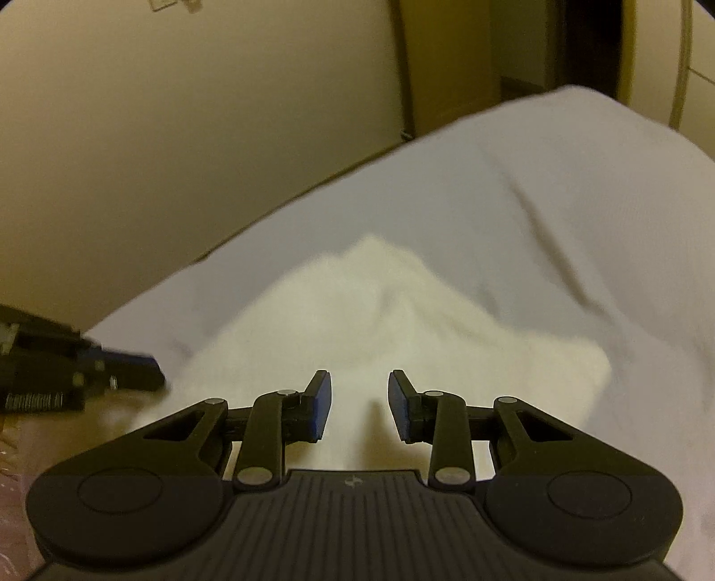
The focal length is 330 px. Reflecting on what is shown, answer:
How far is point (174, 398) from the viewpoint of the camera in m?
0.203

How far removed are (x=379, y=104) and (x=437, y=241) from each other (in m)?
1.063

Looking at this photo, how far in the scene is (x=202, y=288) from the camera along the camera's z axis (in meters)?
0.307

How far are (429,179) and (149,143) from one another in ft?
2.748

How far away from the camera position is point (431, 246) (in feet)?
1.062

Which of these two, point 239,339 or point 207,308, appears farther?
point 207,308

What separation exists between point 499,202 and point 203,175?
3.045ft

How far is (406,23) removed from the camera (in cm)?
85.8

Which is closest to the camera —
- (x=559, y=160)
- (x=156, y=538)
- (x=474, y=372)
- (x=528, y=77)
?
(x=156, y=538)

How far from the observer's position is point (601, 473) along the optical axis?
0.162 ft

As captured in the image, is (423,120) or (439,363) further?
(423,120)

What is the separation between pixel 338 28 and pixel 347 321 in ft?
3.449

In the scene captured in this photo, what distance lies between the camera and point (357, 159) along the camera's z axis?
4.177ft

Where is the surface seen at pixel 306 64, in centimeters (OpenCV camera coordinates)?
(-17.0, -75.3, 84.1)

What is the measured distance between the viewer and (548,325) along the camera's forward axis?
0.260 m

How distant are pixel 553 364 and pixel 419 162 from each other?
0.296 m

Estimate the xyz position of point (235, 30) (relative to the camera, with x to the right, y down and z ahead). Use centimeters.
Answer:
(-34.5, -75.7, 64.4)

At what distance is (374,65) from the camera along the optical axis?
0.973 meters

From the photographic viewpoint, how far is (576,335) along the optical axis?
0.250 m

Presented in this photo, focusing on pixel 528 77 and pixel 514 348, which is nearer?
pixel 514 348

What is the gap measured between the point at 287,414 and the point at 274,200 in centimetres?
121.4

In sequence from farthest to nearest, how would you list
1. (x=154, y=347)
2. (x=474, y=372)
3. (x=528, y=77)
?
(x=528, y=77) > (x=154, y=347) > (x=474, y=372)

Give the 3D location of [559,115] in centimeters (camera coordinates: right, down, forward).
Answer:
(38.5, -37.0, 49.1)
